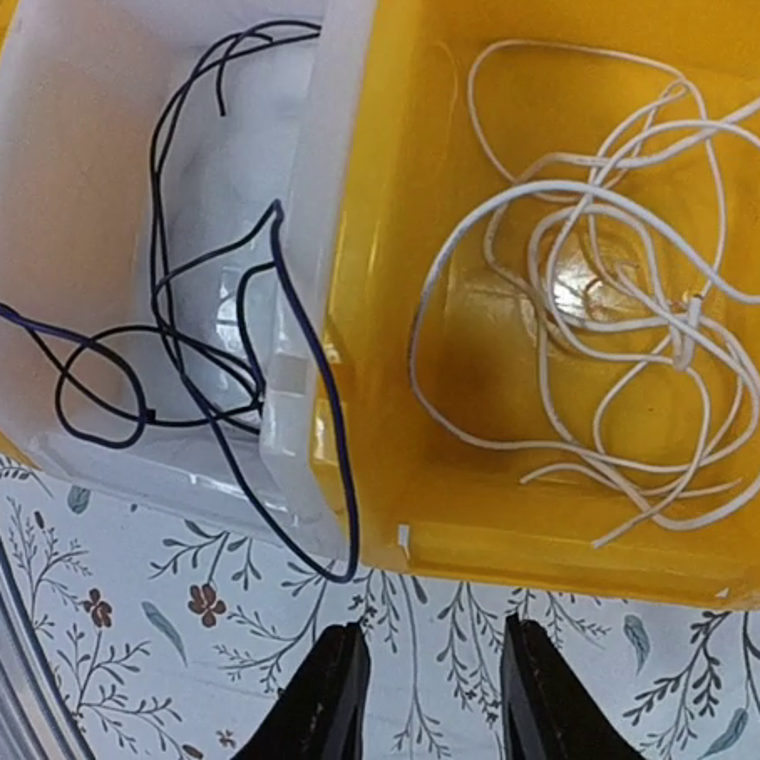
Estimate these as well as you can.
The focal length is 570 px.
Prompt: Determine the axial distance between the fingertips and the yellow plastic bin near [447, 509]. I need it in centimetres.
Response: Roughly 5 centimetres.

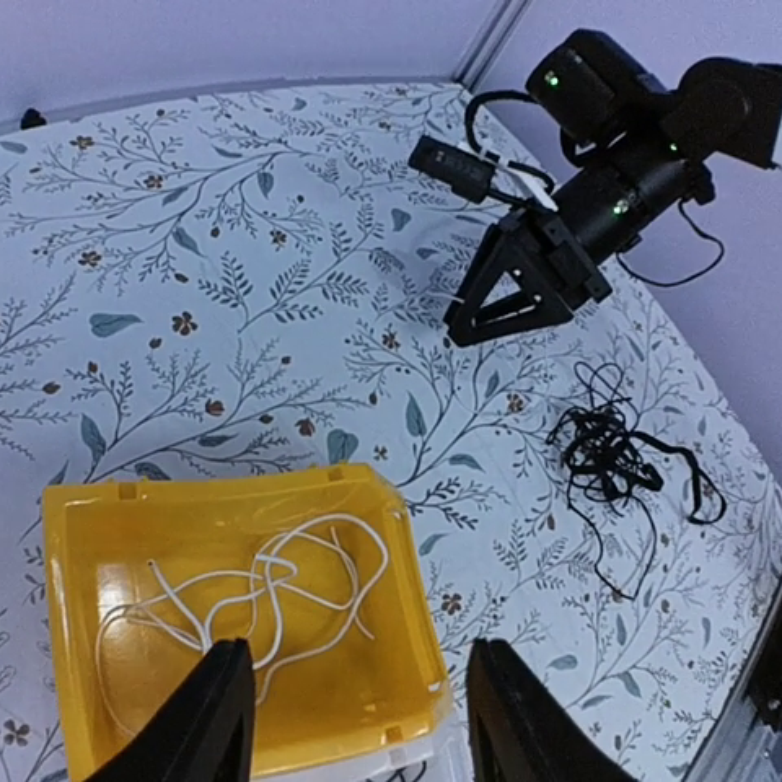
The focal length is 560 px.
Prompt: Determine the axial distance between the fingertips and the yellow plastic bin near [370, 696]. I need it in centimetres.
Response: Roughly 10 centimetres.

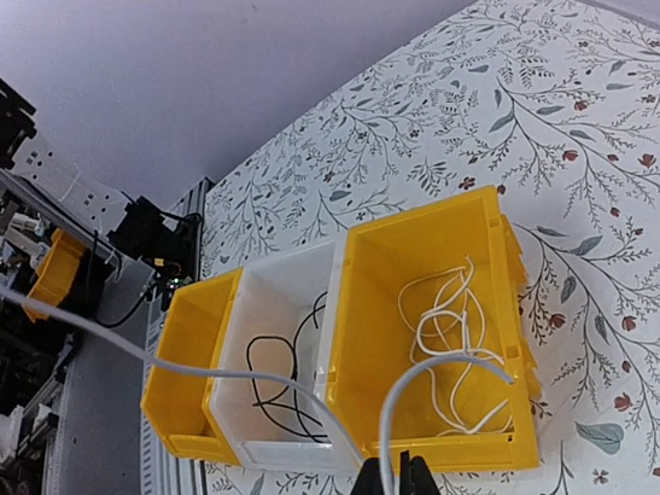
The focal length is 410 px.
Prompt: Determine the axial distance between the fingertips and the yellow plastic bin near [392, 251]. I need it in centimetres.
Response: Roughly 24 centimetres.

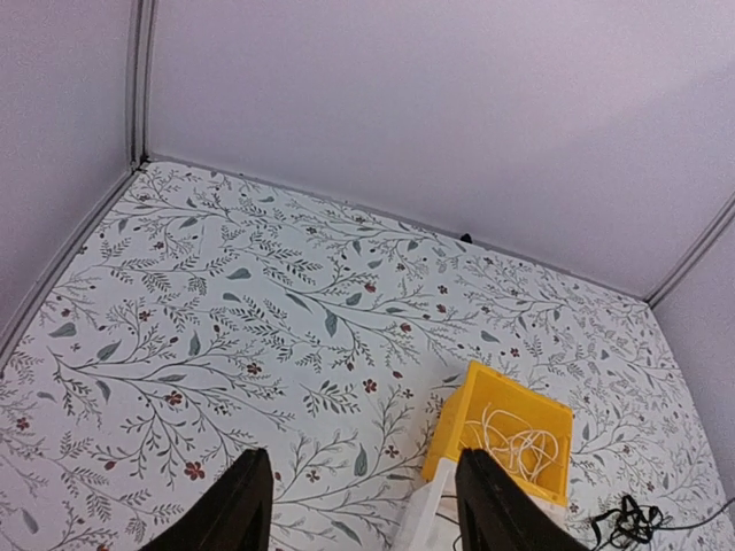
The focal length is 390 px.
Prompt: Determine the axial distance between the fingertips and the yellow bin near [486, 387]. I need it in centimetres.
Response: Roughly 24 centimetres.

